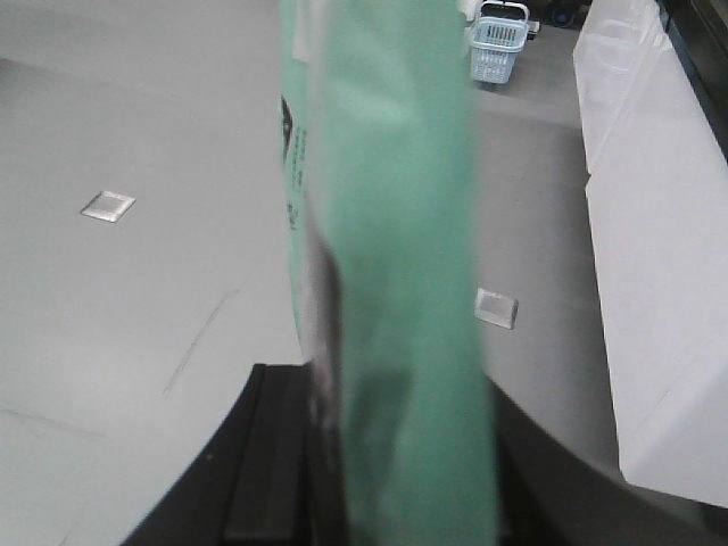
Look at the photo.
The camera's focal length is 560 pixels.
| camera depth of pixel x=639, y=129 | 114.9 centimeters |
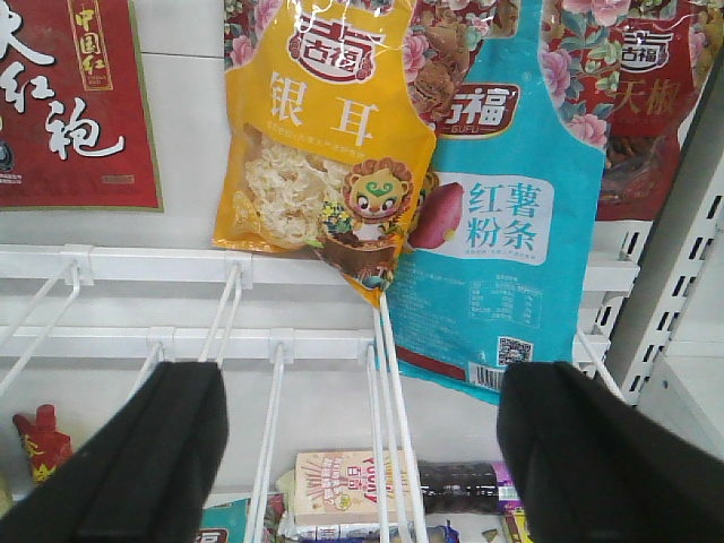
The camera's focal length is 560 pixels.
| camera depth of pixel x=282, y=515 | 68.1 centimeters |
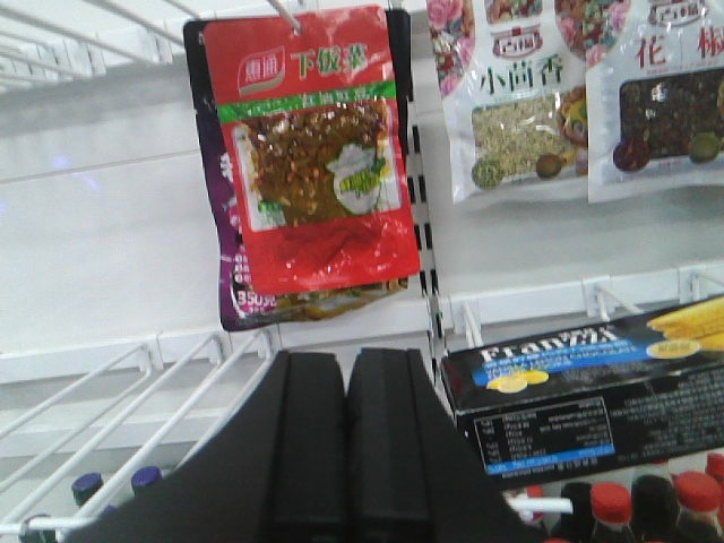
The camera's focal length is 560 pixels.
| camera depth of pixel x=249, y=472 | 7.4 centimeters |
